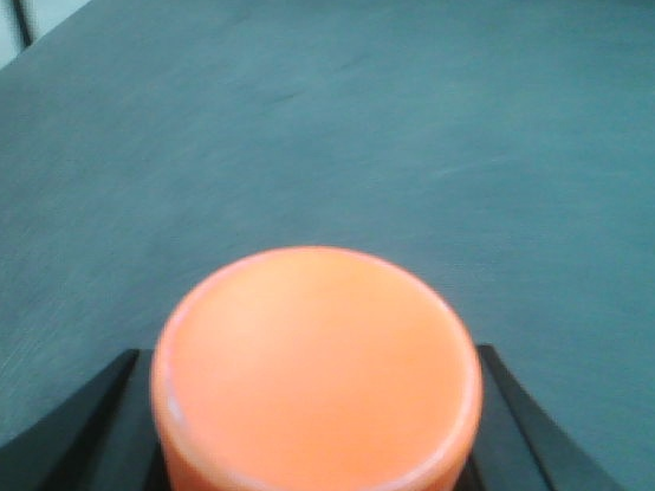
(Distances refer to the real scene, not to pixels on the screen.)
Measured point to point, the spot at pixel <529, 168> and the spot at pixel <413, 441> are 26 cm apart.
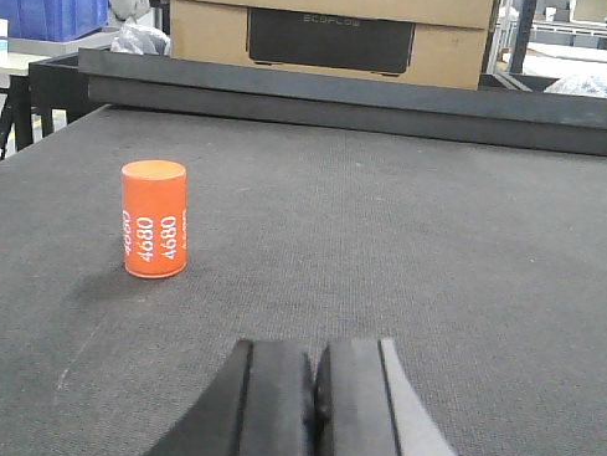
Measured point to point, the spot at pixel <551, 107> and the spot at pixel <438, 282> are 51 cm apart.
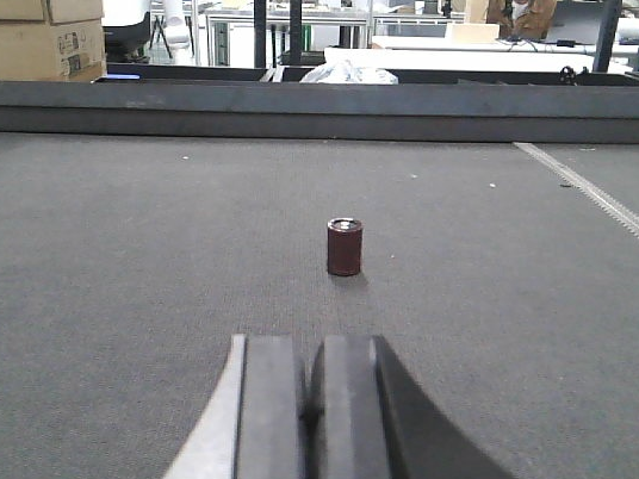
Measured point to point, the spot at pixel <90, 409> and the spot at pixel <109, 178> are 43 cm apart.
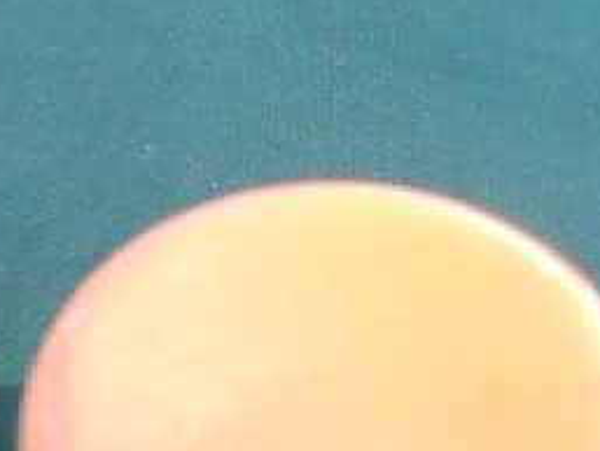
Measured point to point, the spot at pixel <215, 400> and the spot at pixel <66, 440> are 1 cm apart.
